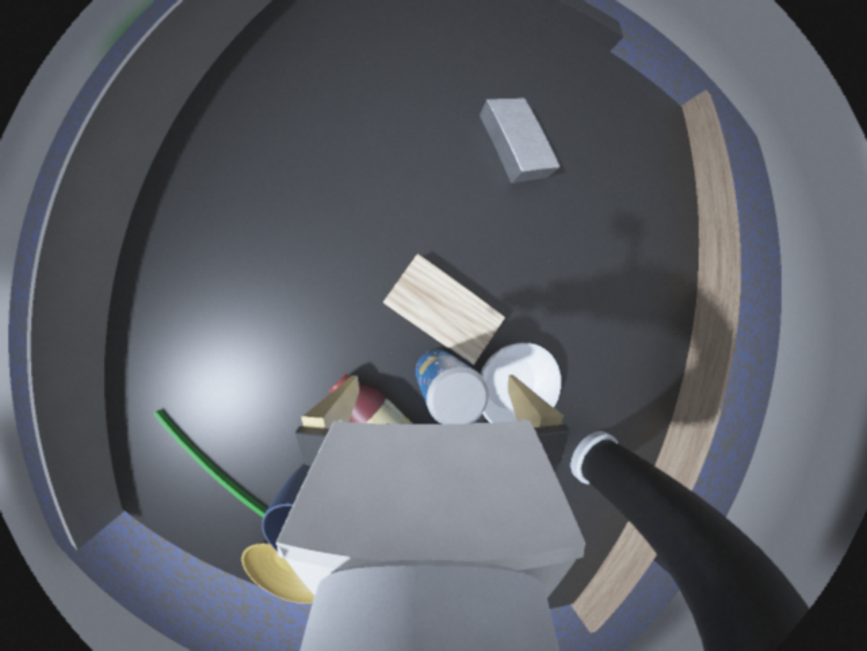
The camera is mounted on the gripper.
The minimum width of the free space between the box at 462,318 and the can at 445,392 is 0.006 m.
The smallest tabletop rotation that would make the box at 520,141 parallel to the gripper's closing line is 72 deg.
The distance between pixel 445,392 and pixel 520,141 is 0.340 m.
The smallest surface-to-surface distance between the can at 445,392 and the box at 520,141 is 0.254 m.
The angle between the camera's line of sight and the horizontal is 82 deg.
